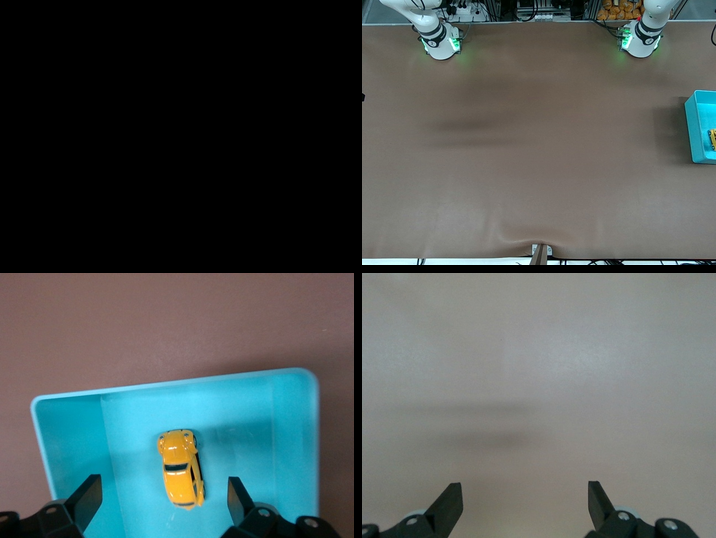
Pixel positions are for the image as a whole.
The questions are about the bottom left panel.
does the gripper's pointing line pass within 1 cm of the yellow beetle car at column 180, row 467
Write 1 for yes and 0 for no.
0
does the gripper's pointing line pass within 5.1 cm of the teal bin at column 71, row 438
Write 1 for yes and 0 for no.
0
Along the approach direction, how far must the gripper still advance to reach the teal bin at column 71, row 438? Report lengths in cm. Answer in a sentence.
In the gripper's forward direction, the gap from the tips to the teal bin at column 71, row 438 measures 7.6 cm.
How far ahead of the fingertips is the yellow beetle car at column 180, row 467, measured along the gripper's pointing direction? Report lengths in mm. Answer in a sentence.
The forward offset of the yellow beetle car at column 180, row 467 from the gripper's fingertips along the tool axis is 89 mm.
